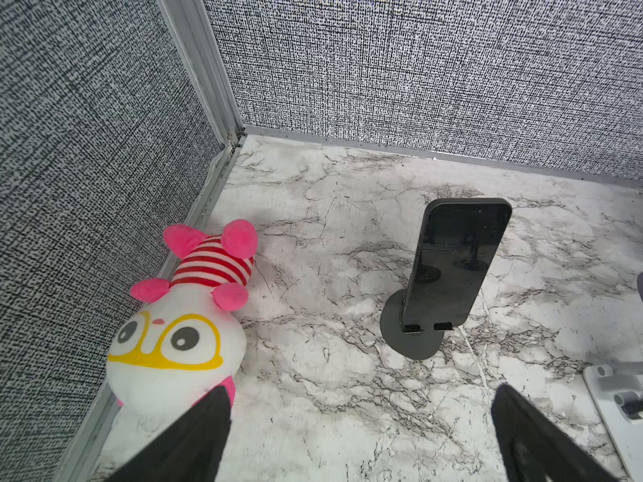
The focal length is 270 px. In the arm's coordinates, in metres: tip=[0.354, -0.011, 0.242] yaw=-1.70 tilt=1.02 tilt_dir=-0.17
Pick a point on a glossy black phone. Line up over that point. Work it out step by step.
Glossy black phone: pixel (465, 225)
Going straight down, the gripper lands at: (342, 418)
Offset right in the image ≈ 0.093 m
Offset up in the image ≈ 0.123 m
Image right, in the arm's axes = (cos(yaw), sin(yaw)) = (cos(-1.70), sin(-1.70)) = (-0.129, -0.992)
Image up, in the arm's axes = (-sin(yaw), cos(yaw)) = (0.992, -0.129)
Move = offset right × image right + offset up × image up = 0.093 × (-0.129, -0.992) + 0.123 × (0.992, -0.129) = (0.110, -0.108) m
Goal = tip + move = (0.354, -0.011) + (0.110, -0.108) = (0.464, -0.119) m
Length of the move = √(0.110² + (-0.108)²) = 0.154 m
Already lined up (within 0.02 m)? 0.154 ≥ 0.02, so no
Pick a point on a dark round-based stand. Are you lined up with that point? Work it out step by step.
Dark round-based stand: pixel (416, 345)
Going straight down, the gripper lands at: (342, 418)
Offset right in the image ≈ 0.091 m
Offset up in the image ≈ 0.073 m
Image right, in the arm's axes = (cos(yaw), sin(yaw)) = (cos(-1.70), sin(-1.70)) = (-0.129, -0.992)
Image up, in the arm's axes = (-sin(yaw), cos(yaw)) = (0.992, -0.129)
Move = offset right × image right + offset up × image up = 0.091 × (-0.129, -0.992) + 0.073 × (0.992, -0.129) = (0.061, -0.100) m
Goal = tip + move = (0.354, -0.011) + (0.061, -0.100) = (0.415, -0.111) m
Length of the move = √(0.061² + (-0.100)²) = 0.117 m
Lined up (within 0.02 m)? 0.117 ≥ 0.02, so no
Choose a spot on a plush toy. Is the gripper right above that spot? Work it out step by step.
Plush toy: pixel (178, 348)
Going straight down, the gripper lands at: (342, 418)
Offset right in the image ≈ -0.151 m
Offset up in the image ≈ 0.050 m
Image right, in the arm's axes = (cos(yaw), sin(yaw)) = (cos(-1.70), sin(-1.70)) = (-0.129, -0.992)
Image up, in the arm's axes = (-sin(yaw), cos(yaw)) = (0.992, -0.129)
Move = offset right × image right + offset up × image up = -0.151 × (-0.129, -0.992) + 0.050 × (0.992, -0.129) = (0.069, 0.143) m
Goal = tip + move = (0.354, -0.011) + (0.069, 0.143) = (0.423, 0.132) m
Length of the move = √(0.069² + 0.143²) = 0.159 m
Lined up (within 0.02 m)? 0.159 ≥ 0.02, so no
